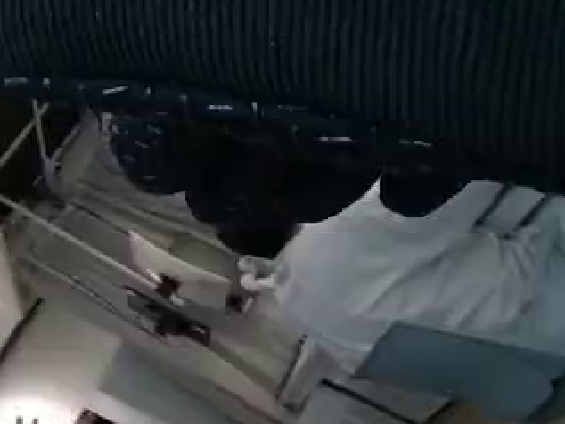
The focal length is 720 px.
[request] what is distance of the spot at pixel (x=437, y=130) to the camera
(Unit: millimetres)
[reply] about 77 millimetres
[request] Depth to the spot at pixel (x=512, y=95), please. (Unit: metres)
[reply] about 0.074 metres
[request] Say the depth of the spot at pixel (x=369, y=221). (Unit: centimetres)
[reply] about 108.0 centimetres
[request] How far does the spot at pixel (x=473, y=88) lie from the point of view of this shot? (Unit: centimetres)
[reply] about 7.4 centimetres
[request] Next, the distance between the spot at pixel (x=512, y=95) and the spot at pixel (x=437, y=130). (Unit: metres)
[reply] about 0.008 metres
